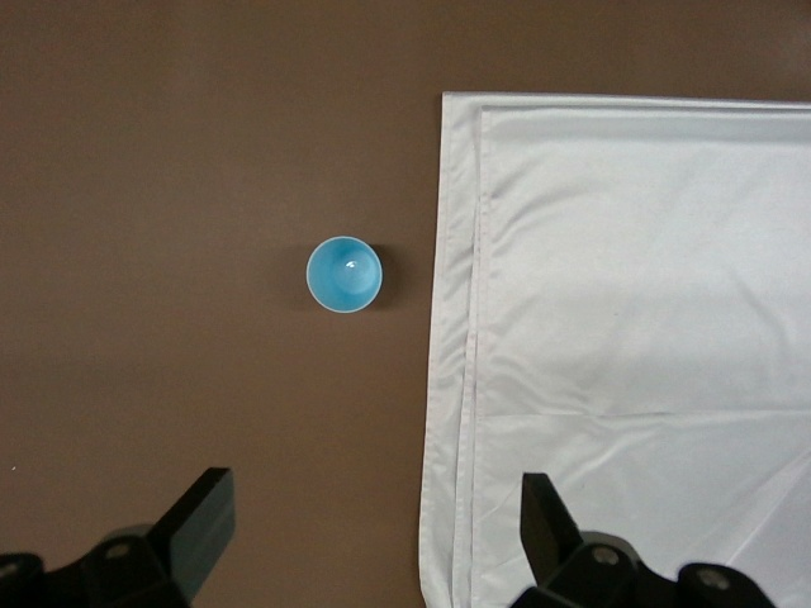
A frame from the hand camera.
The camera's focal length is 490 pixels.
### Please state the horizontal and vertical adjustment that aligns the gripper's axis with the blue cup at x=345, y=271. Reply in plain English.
In the gripper's frame, pointing the fingers straight at the blue cup at x=345, y=271 calls for a shift of 0.066 metres left and 0.070 metres up.

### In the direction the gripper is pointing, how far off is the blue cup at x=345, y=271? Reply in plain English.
The forward distance from the fingertips along the gripper's axis to the blue cup at x=345, y=271 is 0.419 metres.

